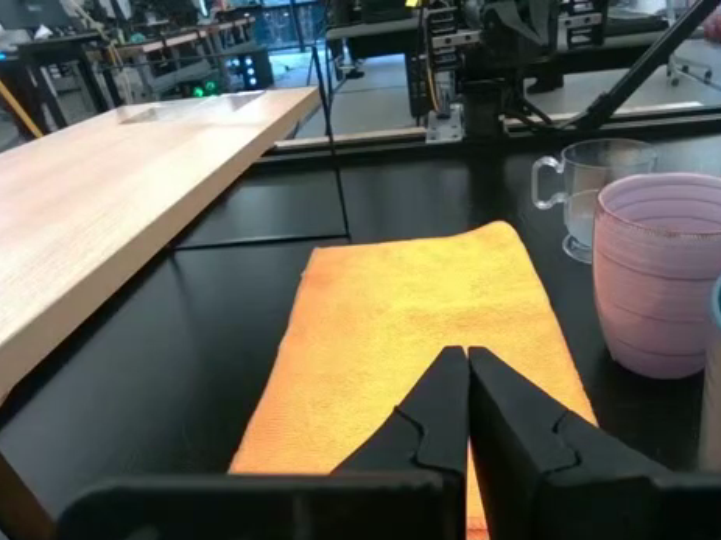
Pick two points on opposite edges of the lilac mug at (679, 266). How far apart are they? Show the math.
Actual size ≈ 12.0 cm
Endpoints: (666, 377), (690, 175)
Size in pixels = √((690 − 666)² + (377 − 175)²) = 203 px
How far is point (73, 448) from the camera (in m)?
0.304
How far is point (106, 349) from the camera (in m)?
0.394
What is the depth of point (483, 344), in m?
0.335
